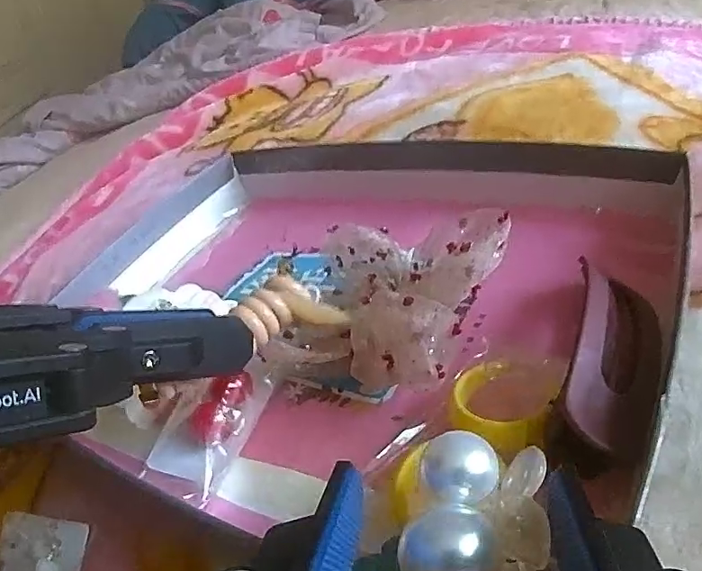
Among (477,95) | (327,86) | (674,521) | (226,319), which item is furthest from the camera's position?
(327,86)

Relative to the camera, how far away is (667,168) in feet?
0.763

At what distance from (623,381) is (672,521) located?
0.046 m

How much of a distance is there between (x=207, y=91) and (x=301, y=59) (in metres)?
0.124

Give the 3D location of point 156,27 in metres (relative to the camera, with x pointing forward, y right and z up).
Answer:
(1.204, -0.501, 0.635)

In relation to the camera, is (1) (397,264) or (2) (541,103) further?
(2) (541,103)

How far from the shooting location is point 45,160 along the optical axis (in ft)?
3.194

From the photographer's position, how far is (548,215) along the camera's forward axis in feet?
0.892

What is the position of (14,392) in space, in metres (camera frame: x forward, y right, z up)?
(0.097, -0.070, -0.019)

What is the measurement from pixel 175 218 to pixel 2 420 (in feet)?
0.916

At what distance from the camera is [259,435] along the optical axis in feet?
0.693

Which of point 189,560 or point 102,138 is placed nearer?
point 189,560

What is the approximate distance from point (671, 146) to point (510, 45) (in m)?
0.313

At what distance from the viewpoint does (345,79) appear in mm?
591

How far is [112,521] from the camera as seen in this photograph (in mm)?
200

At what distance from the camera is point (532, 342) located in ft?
0.675

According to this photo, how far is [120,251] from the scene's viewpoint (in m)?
0.327

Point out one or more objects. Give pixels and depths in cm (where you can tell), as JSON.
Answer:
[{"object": "yellow ring", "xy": [500, 409]}, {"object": "mauve clip", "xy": [617, 364], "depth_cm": 15.6}, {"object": "spiral hair tie", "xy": [280, 310]}, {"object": "small plastic bag", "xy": [41, 553], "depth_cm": 17.9}]
